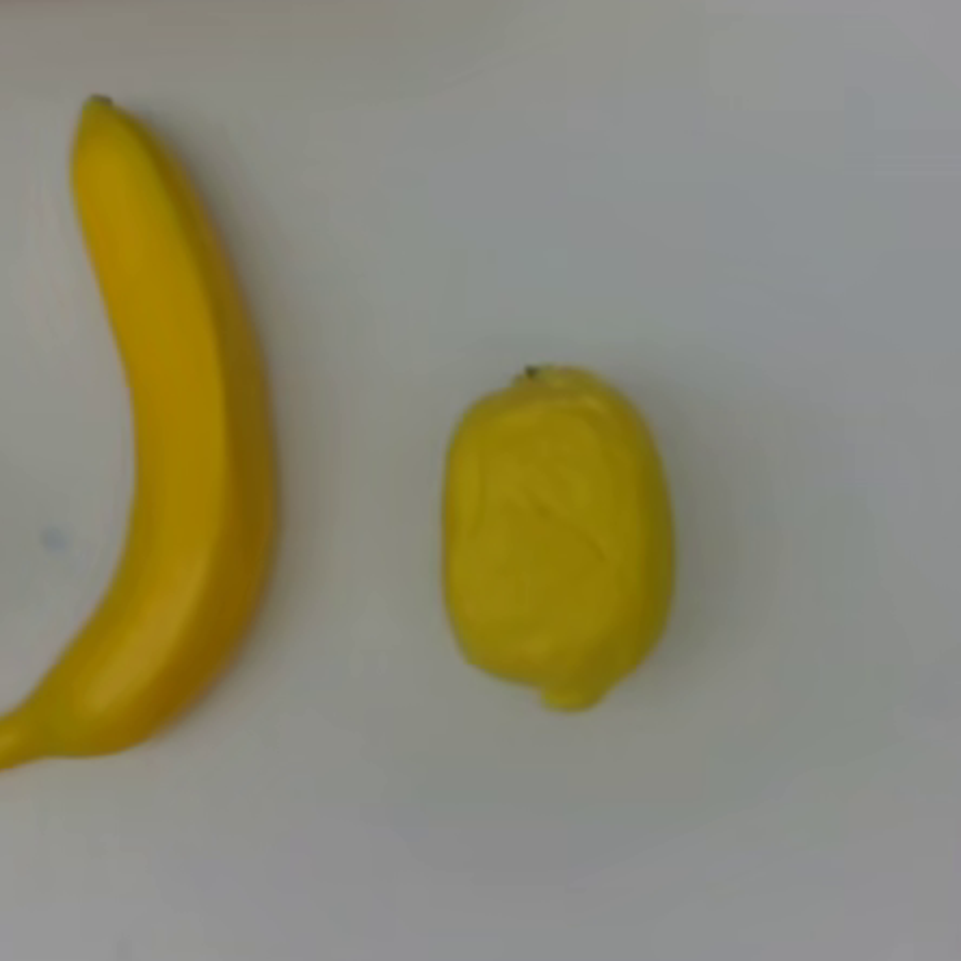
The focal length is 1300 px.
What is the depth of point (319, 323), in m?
0.383
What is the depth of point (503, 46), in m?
0.399
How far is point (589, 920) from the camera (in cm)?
34.0
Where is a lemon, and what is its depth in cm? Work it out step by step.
Pixel: (559, 537)
Edge pixels: (558, 366), (558, 708)
Apparent size = 708 - 366 = 342 px
Actual size ≈ 8.7 cm
Distance from the camera = focal length × actual size / apparent size = 1300 × 8.7 / 342 = 33.1 cm
